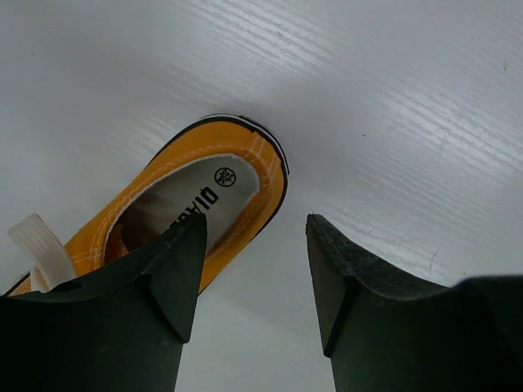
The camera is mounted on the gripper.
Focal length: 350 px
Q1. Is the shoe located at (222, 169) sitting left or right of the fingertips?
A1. My answer: left.

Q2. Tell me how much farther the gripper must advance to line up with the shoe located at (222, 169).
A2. About 2.5 centimeters along the axis.

